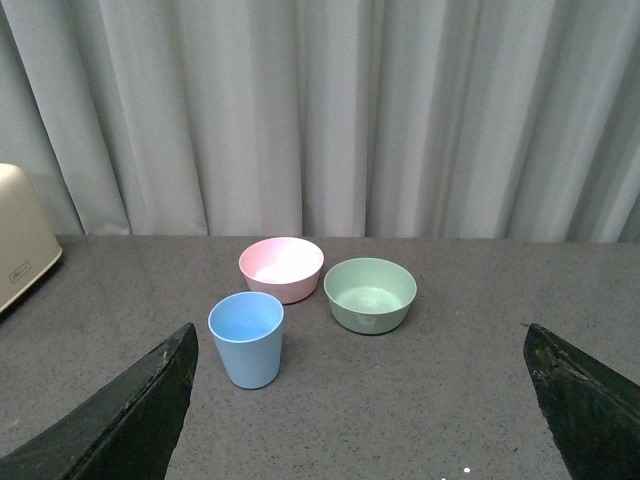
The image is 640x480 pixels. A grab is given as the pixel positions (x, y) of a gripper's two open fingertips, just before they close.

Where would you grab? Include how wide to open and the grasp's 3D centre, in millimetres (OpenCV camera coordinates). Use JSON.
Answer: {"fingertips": [[206, 342], [291, 328]], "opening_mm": 90, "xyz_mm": [-76, 97, 423]}

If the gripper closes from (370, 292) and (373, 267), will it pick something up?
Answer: Yes

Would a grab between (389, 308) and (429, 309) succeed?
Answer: Yes

